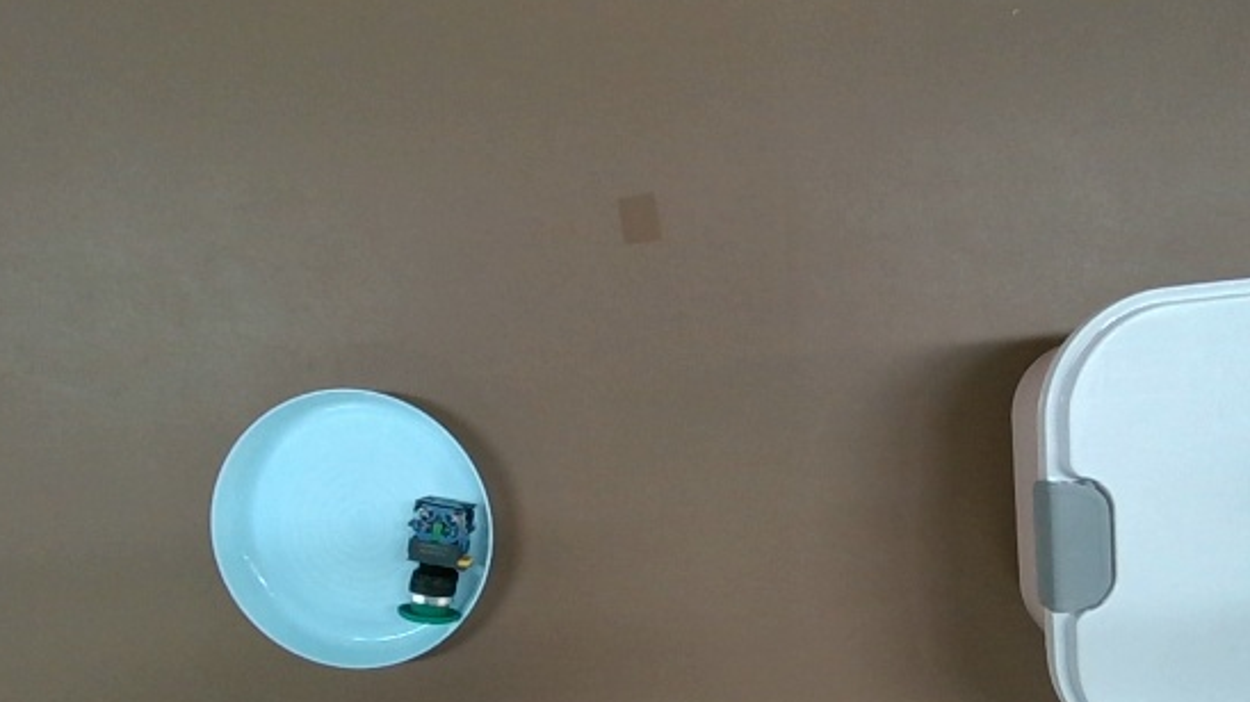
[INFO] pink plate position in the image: No pink plate in this image
[INFO] the plate span across: 7.3 inches
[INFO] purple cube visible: False
